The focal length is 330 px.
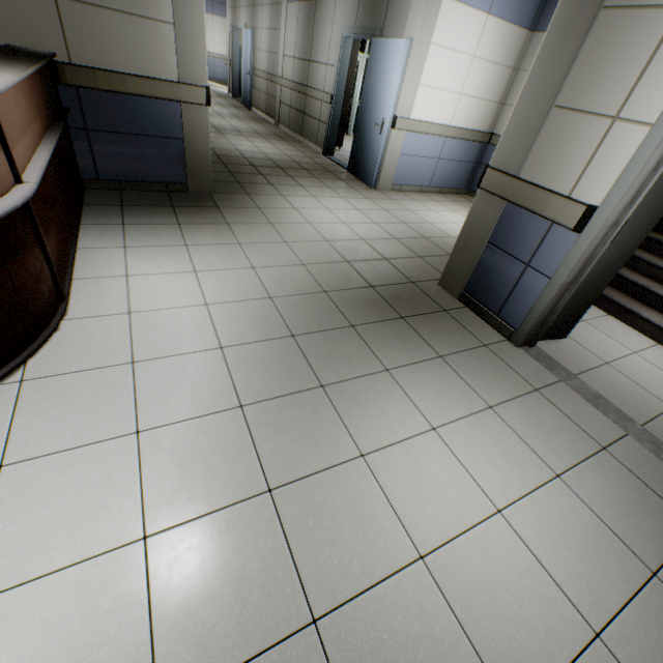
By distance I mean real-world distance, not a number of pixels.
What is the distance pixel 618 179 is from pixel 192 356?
283cm

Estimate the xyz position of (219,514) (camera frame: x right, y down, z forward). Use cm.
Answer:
(-47, 77, 139)

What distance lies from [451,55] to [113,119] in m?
4.89

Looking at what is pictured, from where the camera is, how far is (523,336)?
2.70 m

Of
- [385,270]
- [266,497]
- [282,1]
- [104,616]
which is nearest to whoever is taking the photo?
[104,616]

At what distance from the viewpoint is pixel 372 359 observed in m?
2.34

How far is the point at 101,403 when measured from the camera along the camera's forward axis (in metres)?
1.70

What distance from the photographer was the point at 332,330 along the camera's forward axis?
2.51 m

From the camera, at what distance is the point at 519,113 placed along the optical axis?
2477mm

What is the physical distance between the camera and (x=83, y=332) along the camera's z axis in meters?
2.05

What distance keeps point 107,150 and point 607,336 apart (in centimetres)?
554

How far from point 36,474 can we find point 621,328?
471 cm

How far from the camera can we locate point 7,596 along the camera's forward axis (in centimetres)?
109

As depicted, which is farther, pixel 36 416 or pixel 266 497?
pixel 36 416

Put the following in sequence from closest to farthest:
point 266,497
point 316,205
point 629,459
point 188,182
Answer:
point 266,497 < point 629,459 < point 188,182 < point 316,205

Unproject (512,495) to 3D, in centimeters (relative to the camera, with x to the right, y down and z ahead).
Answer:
(93, 84, 171)

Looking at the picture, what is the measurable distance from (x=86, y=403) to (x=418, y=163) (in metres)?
6.24

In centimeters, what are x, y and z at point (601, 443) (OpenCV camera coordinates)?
(171, 71, 210)

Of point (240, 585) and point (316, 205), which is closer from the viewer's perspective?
point (240, 585)

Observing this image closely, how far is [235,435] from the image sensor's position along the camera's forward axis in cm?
169

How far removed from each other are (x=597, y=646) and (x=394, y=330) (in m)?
1.91

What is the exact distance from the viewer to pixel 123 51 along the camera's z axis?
3221mm

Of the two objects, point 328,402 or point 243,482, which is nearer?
point 243,482
